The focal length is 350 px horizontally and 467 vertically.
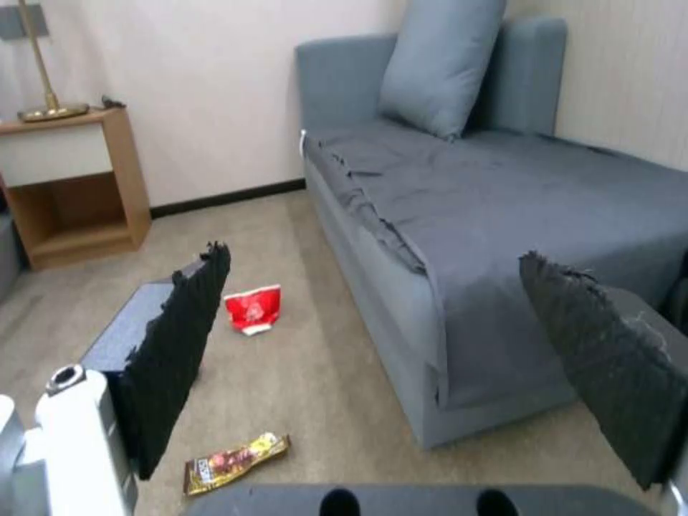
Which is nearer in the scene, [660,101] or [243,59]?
[660,101]

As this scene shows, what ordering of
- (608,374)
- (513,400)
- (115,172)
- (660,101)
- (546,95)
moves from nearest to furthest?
1. (608,374)
2. (513,400)
3. (660,101)
4. (546,95)
5. (115,172)

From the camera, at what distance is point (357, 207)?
835 mm

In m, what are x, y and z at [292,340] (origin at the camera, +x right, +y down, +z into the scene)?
(-0.150, 0.176, 1.003)

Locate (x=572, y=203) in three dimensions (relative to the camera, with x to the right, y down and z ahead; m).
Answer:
(0.489, -0.089, 0.744)

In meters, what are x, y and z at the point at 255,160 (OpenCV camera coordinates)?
(-0.482, -0.396, 1.879)

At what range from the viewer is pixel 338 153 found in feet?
3.85

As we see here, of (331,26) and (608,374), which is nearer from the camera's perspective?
(608,374)

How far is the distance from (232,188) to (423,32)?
1119 millimetres

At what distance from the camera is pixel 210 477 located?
0.68m

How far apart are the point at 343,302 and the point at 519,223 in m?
0.59

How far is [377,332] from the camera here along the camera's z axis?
0.88 metres

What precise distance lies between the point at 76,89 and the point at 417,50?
1.52 m

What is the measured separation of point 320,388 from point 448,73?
3.021 feet

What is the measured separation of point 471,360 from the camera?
56.2 centimetres

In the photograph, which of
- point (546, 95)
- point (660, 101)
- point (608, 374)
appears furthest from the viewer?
point (546, 95)

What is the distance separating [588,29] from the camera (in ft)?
3.49

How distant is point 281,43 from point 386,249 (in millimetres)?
1398

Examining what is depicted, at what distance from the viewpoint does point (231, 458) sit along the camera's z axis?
2.337 ft

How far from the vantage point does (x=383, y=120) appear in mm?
1620

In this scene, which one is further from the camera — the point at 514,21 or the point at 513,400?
the point at 514,21

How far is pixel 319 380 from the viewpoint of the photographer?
2.877 ft

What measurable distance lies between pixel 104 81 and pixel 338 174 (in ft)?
4.24
